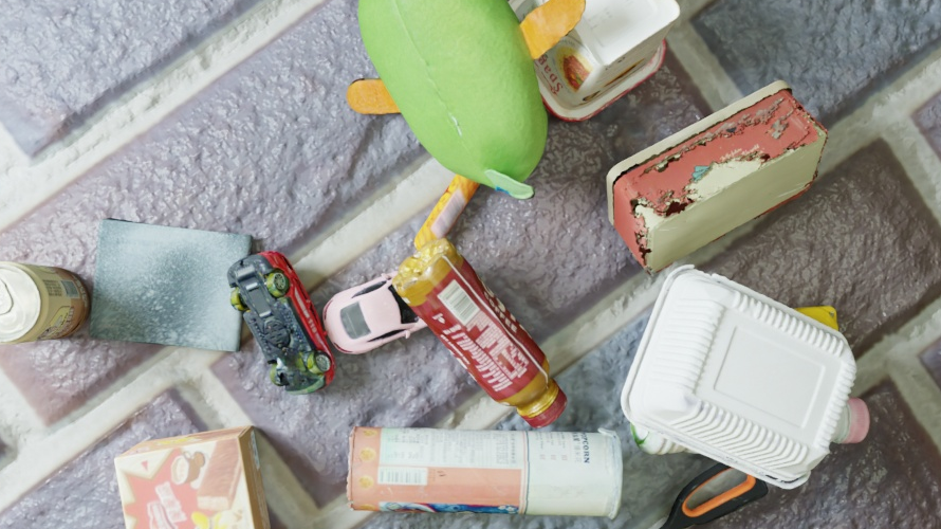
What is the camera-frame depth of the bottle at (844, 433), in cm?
81.6
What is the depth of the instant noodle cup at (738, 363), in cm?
75.1
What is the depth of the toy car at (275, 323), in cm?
77.3
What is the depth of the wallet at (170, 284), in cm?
78.0
